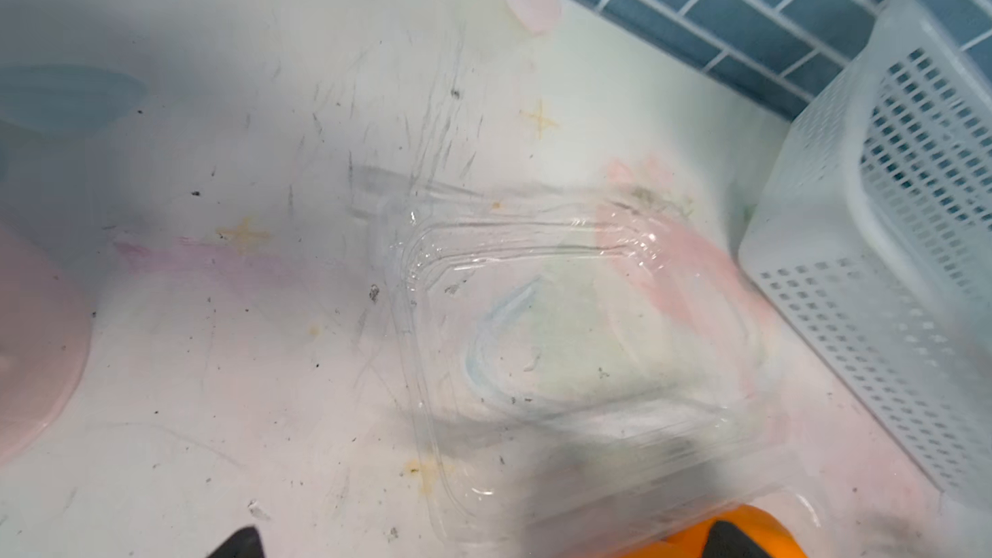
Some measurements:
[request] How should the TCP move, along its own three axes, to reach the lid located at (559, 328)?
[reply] It's 1.8 inches right, 2.5 inches down and 6.5 inches forward.
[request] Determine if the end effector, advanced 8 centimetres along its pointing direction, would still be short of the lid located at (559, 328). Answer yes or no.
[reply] Yes.
